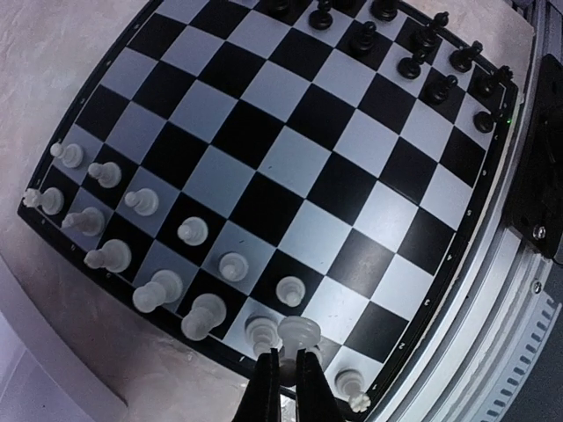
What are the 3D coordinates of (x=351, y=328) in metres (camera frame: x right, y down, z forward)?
(0.040, 0.069, 0.171)

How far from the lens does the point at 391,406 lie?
0.609ft

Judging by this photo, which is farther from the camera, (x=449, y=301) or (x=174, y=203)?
(x=449, y=301)

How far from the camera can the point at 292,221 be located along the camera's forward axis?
0.17 meters

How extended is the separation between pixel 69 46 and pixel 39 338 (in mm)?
227

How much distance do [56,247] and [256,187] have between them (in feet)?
0.46

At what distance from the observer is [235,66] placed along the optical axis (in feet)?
0.58

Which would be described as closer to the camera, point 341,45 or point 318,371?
point 318,371

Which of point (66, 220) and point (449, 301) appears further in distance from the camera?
point (449, 301)

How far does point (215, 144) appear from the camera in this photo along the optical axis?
0.570 ft

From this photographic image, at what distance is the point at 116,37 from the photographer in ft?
0.63

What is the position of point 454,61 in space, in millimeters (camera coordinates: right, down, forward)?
(124, -108, 182)

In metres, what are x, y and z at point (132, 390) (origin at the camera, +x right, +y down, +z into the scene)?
(-0.107, 0.128, 0.178)

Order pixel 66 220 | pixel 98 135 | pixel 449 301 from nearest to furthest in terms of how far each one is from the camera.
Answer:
pixel 66 220
pixel 98 135
pixel 449 301

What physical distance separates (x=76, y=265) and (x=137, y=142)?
0.289 ft

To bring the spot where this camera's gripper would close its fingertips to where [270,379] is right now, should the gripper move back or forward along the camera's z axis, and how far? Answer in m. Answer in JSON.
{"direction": "back", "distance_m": 0.018}

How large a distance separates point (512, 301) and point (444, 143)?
139 mm

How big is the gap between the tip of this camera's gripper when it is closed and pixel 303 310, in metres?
0.08

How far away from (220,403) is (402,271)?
149 mm

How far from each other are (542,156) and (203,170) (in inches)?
10.29

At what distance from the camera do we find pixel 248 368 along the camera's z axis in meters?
0.17

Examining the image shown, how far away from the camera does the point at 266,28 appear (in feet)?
0.59

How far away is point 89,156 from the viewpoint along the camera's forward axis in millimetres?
170

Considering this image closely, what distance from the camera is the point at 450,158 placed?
181 millimetres

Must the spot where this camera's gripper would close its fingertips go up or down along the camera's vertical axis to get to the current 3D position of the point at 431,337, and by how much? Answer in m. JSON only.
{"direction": "down", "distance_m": 0.038}

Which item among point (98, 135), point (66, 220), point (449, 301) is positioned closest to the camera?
point (66, 220)

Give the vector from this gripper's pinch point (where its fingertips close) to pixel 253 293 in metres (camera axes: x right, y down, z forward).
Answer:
(-0.017, -0.005, 0.075)
